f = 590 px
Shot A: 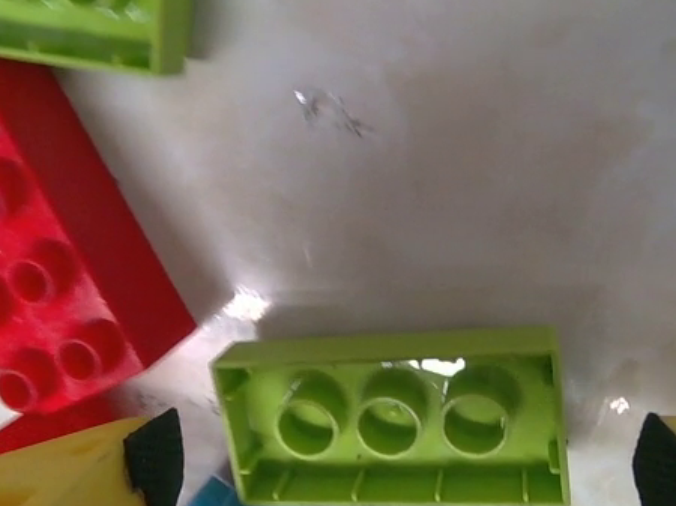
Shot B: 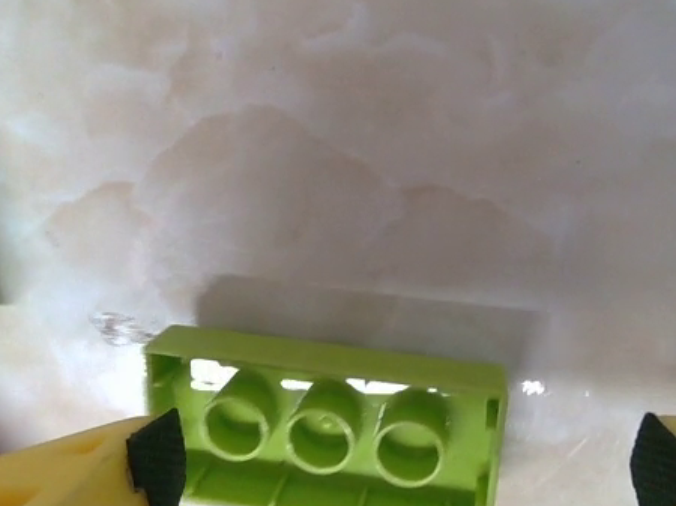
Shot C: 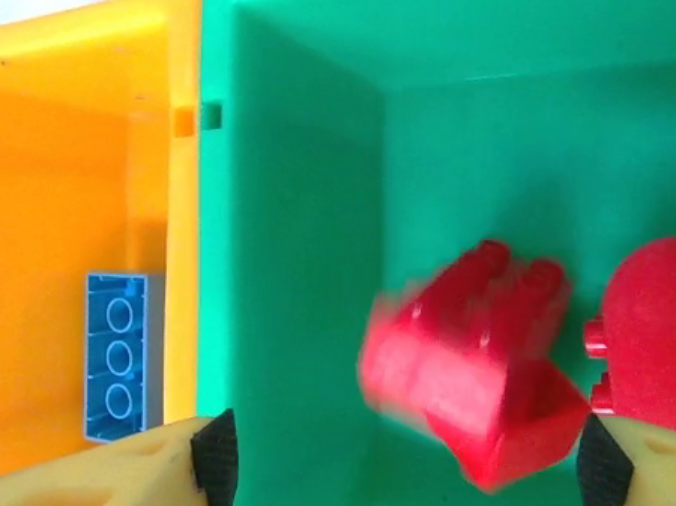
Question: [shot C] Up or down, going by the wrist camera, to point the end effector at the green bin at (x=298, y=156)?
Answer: up

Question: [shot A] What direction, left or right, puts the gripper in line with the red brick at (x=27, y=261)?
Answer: left

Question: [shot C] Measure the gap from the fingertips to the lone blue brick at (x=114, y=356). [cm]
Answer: 17.0

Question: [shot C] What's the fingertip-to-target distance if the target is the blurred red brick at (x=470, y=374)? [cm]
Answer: 3.9

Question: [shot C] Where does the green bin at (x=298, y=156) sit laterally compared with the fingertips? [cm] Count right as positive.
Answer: -2.8

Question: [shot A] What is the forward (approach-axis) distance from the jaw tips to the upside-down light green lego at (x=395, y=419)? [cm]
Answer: 1.7

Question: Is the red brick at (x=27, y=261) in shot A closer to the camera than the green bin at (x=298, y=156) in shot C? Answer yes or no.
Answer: Yes

